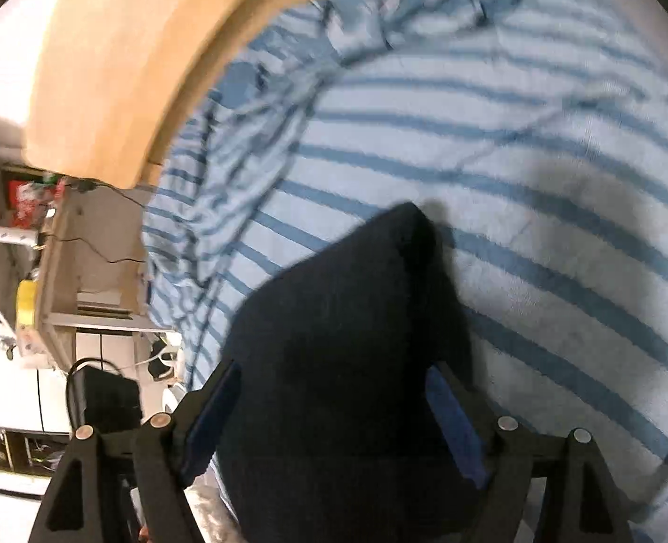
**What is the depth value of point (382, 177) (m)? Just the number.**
0.221

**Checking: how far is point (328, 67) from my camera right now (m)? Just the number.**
0.266

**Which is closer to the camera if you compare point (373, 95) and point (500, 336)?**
point (500, 336)

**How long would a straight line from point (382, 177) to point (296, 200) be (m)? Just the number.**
0.103

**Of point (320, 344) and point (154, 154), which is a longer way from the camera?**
point (154, 154)

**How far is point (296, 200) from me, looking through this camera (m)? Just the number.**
0.289

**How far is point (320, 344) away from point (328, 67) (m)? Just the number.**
0.290

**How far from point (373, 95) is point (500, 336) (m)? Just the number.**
0.229

